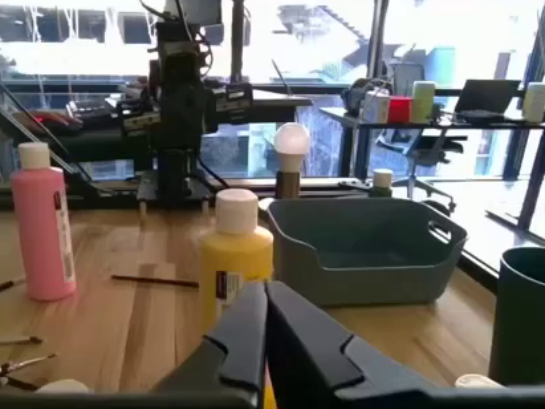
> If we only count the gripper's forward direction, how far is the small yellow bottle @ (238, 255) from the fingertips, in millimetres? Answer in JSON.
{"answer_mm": 146}
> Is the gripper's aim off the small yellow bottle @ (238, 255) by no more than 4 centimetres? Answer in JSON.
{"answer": false}
